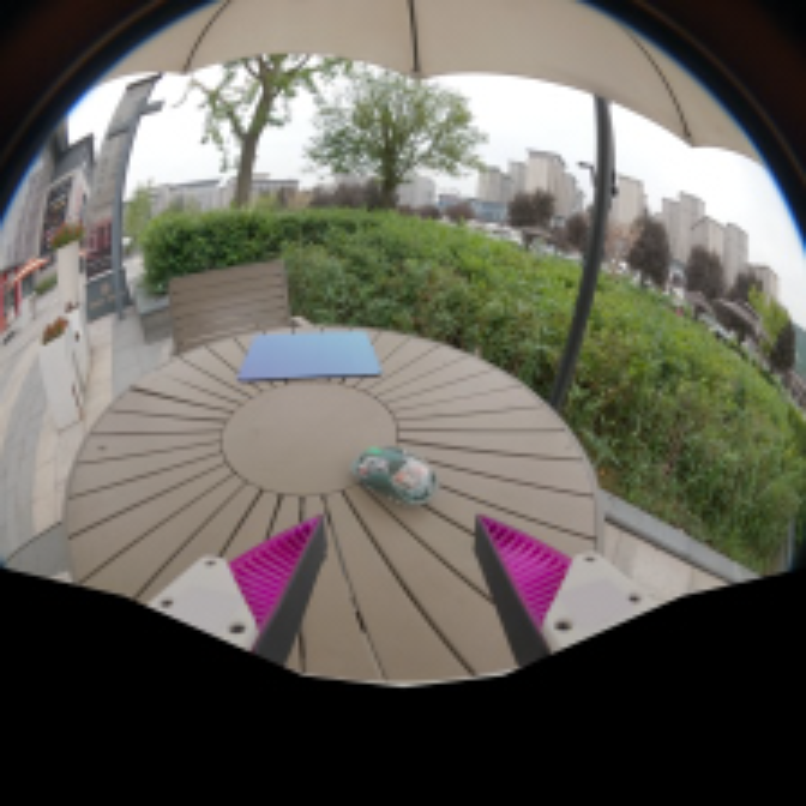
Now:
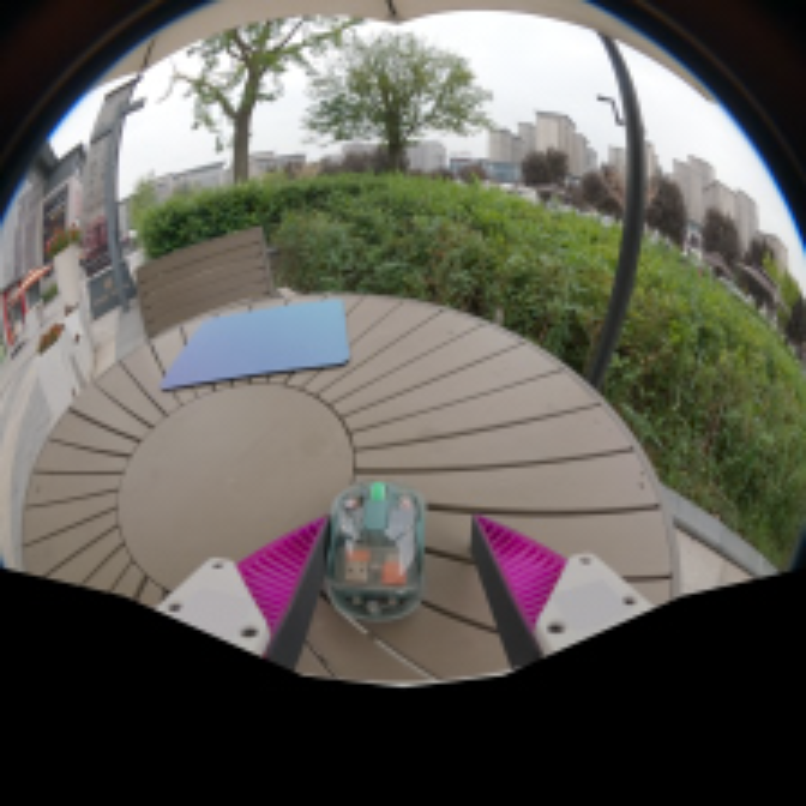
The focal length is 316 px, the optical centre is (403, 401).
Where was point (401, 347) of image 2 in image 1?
[414, 367]
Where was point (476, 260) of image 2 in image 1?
[459, 303]
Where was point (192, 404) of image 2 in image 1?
[271, 391]
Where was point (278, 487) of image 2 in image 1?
[353, 437]
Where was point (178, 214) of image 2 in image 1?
[184, 230]
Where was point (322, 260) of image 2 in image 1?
[318, 293]
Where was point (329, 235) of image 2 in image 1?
[325, 270]
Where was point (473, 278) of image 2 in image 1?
[455, 320]
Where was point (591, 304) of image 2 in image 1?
[558, 344]
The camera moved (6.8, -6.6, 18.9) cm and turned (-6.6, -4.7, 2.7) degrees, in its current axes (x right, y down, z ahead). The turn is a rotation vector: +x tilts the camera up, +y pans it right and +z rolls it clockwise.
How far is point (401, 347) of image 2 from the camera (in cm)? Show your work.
Same point in image 1: (414, 367)
Lens distortion: small
Without the rotation = (414, 367) rotated by (6.6, 4.7, -2.7) degrees = (438, 328)
Shift in x = 438 − 401 = 37 px
Pixels from centre = 438 − 403 = 35 px
Depth = (focal length × move right − pixels from centre × move ahead) / shift = (316 × 6.8 − 35 × 18.9) / 37 = (2148.8 − 661.5) / 37 = 1487.3 / 37 = 40.2 cm
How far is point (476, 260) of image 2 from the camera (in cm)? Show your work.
Same point in image 1: (459, 303)
Lens distortion: too large to triangulate
Depth by eye ≈ 166.9 cm
